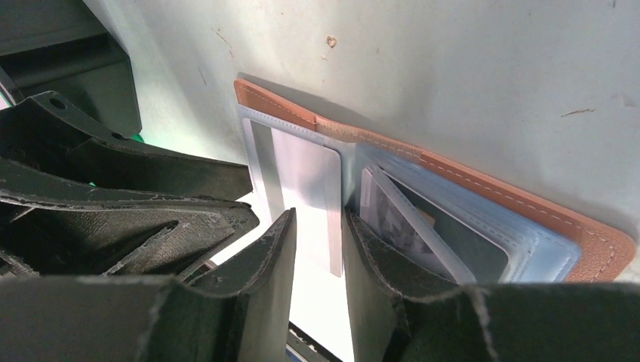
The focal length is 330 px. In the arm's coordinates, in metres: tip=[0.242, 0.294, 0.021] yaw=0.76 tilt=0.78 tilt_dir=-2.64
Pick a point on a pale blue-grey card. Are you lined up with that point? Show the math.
Pale blue-grey card: pixel (302, 176)
Going straight down, the gripper lands at: (331, 208)
Error right in the image ~ -0.017 m
Error up in the image ~ 0.009 m
Image right, in the arm's axes = (cos(yaw), sin(yaw)) = (cos(0.76), sin(0.76)) = (0.725, 0.689)
Image up, in the arm's axes = (-sin(yaw), cos(yaw)) = (-0.689, 0.725)
Move = error right * image right + error up * image up = -0.017 * (0.725, 0.689) + 0.009 * (-0.689, 0.725) = (-0.019, -0.005) m
New position = tip + move = (0.242, 0.294) + (-0.019, -0.005) = (0.223, 0.289) m
Length of the move = sqrt((-0.019)**2 + (-0.005)**2) = 0.01965 m
Lined up (within 0.02 m)? 0.01965 < 0.02, so yes
